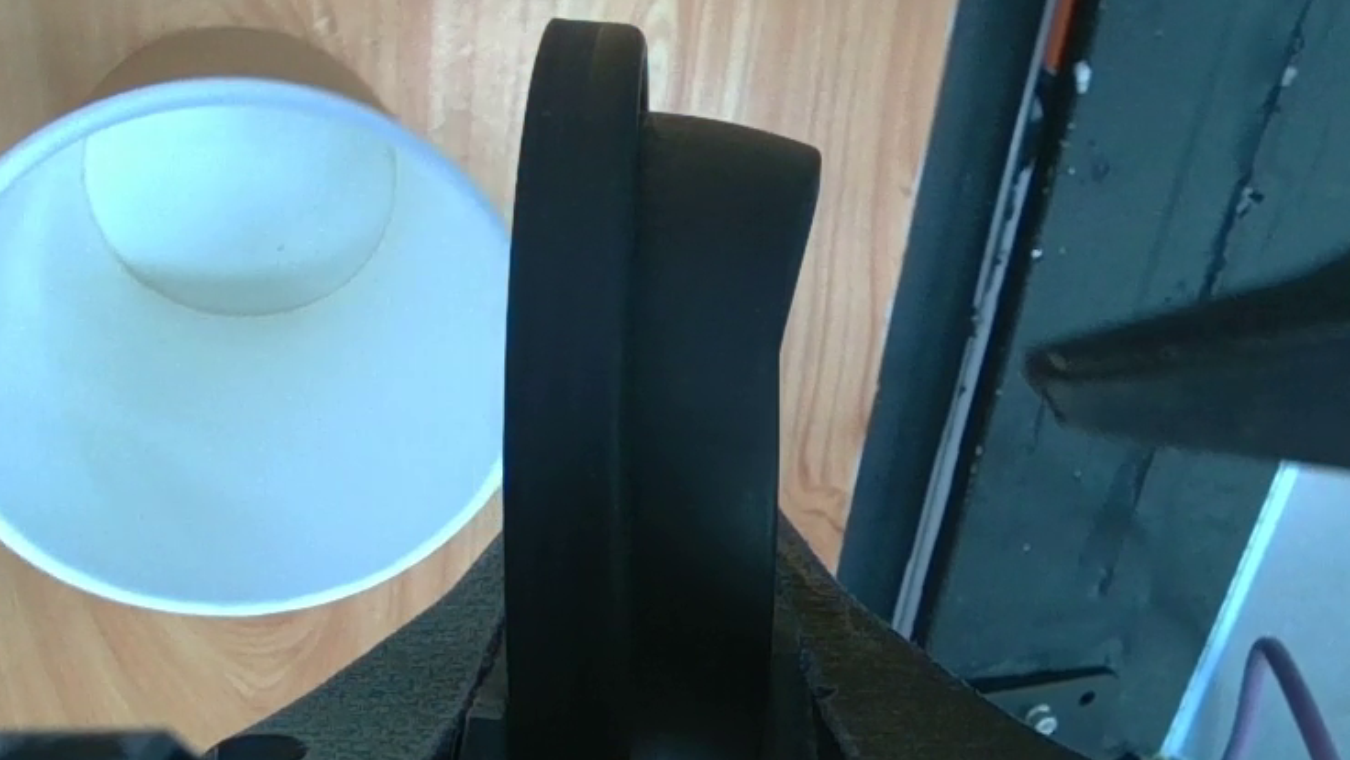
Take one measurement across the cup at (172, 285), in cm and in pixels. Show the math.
Real size ≈ 8.6 cm
Edge pixels: (44, 125), (399, 570)
Size in pixels = √((399 − 44)² + (570 − 125)²) = 569 px
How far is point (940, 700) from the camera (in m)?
0.083
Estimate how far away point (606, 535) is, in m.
0.086
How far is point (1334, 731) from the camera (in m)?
0.487
